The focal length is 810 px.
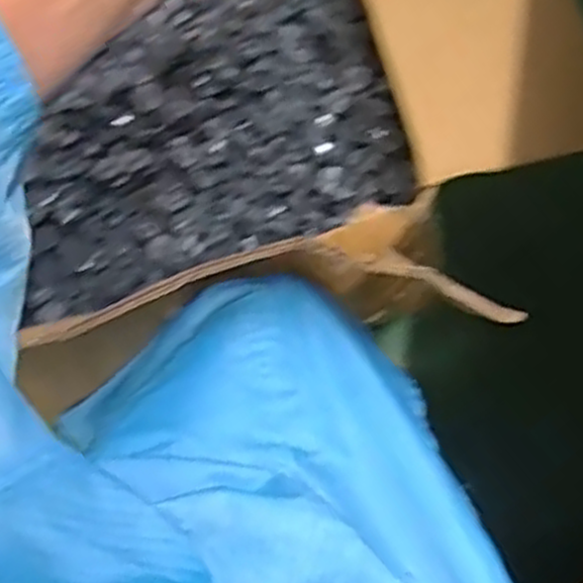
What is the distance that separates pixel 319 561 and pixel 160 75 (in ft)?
2.21

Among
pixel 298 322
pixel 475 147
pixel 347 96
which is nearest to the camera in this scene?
pixel 298 322

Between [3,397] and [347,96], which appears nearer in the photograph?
[3,397]

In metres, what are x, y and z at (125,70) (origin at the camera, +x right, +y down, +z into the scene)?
(-0.191, -0.255, 0.928)

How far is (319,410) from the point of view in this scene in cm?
51.6

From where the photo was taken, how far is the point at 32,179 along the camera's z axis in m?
0.92

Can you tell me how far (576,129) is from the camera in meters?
0.67

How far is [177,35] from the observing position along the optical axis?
2.992ft

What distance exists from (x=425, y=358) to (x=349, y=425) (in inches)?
21.32

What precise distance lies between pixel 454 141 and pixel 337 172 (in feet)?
0.76

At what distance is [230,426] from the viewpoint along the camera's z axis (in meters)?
0.49

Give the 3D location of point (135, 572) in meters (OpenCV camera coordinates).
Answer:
(-0.065, 0.118, 0.357)

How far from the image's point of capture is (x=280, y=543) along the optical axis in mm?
403

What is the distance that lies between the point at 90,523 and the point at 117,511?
0.056 ft

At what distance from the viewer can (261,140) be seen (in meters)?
0.92

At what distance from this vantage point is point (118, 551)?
0.36 meters

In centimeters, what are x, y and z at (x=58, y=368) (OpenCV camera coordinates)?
(-20.4, 6.6, 73.2)

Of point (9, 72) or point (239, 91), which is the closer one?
point (9, 72)

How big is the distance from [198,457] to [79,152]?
1.907ft

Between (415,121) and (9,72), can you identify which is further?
(415,121)

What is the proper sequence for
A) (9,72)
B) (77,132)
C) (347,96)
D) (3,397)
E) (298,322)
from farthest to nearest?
(77,132) > (347,96) > (298,322) > (3,397) > (9,72)

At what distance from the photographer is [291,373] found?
1.712ft

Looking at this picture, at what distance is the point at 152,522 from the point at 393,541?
16.7 centimetres
